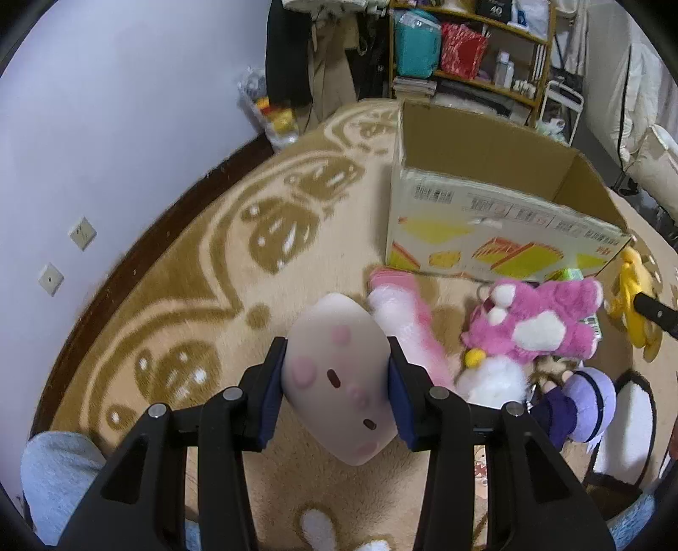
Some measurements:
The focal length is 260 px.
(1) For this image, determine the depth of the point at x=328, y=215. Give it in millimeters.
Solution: 283 mm.
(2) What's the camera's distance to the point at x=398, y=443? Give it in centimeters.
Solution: 15.4 cm.
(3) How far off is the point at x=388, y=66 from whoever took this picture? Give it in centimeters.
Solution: 87.7 cm.
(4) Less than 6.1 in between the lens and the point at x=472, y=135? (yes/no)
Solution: No.
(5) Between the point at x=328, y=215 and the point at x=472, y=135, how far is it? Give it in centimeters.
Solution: 19.1 cm.
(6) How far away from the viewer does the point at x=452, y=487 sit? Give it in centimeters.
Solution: 3.9 cm.
